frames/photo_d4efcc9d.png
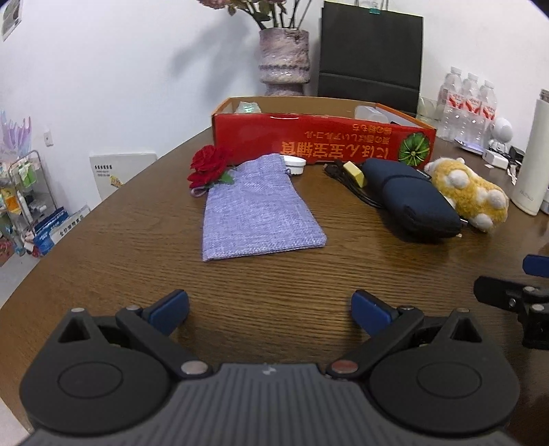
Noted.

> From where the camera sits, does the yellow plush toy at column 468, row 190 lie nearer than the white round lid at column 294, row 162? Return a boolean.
true
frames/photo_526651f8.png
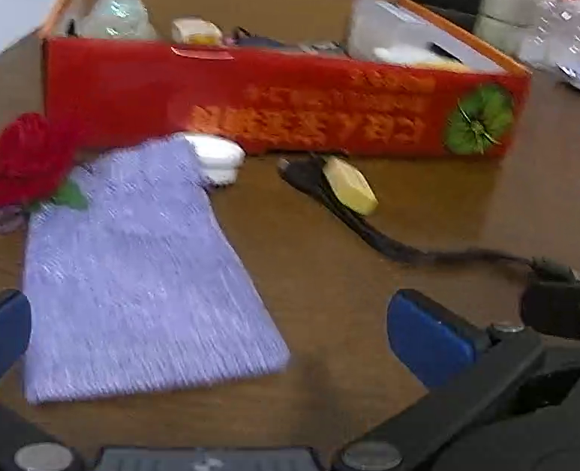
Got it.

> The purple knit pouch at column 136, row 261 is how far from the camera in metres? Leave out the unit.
0.235
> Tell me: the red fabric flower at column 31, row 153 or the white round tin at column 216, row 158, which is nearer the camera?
red fabric flower
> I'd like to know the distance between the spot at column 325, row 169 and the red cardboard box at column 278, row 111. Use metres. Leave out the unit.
0.044
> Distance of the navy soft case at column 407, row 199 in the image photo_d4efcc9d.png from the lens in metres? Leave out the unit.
0.197
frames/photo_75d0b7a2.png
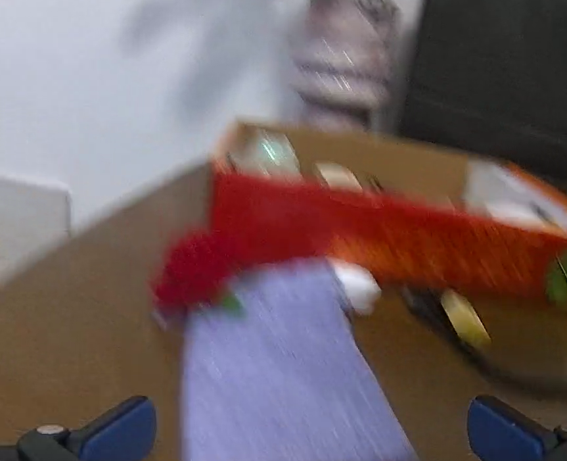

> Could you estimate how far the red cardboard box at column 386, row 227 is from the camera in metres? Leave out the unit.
0.325
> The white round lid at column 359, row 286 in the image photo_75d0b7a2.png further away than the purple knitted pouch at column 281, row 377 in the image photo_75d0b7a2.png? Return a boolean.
true
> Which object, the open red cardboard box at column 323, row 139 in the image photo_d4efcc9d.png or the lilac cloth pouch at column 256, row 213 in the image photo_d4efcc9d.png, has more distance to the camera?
open red cardboard box
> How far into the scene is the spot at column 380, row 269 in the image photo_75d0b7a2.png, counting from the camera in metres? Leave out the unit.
0.339
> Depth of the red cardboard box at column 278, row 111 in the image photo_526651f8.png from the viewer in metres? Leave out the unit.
0.330
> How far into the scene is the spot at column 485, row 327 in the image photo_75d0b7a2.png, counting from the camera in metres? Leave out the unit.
0.315
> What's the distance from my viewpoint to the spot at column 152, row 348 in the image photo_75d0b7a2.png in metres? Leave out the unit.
0.249
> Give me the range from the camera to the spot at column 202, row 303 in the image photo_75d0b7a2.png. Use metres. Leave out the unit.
0.270
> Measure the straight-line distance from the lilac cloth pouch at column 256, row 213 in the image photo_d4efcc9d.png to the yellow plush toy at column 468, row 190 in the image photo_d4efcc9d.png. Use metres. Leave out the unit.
0.223
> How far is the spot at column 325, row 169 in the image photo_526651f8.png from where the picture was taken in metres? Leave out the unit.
0.331
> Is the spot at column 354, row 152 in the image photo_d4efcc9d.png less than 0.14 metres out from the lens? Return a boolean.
false
